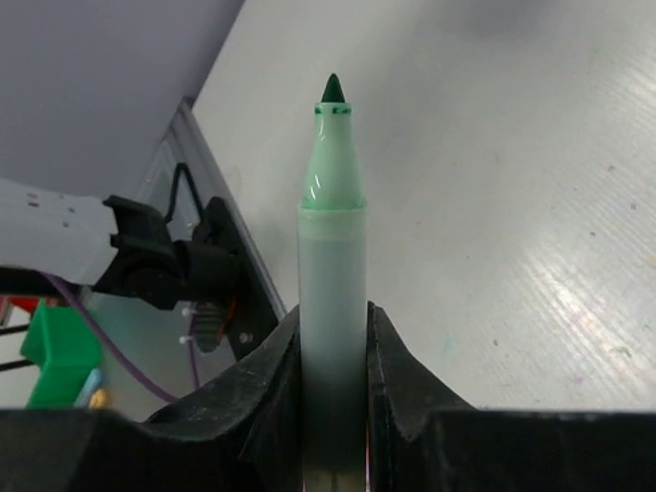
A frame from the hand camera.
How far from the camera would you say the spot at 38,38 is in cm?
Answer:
Roughly 61 cm.
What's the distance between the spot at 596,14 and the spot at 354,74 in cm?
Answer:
Roughly 22 cm.
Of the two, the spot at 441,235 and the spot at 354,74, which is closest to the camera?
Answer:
The spot at 441,235.
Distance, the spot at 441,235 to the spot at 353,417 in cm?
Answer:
Roughly 28 cm.
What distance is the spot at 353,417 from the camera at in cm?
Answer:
Roughly 11 cm.
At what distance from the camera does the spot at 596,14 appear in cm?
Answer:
Roughly 31 cm.
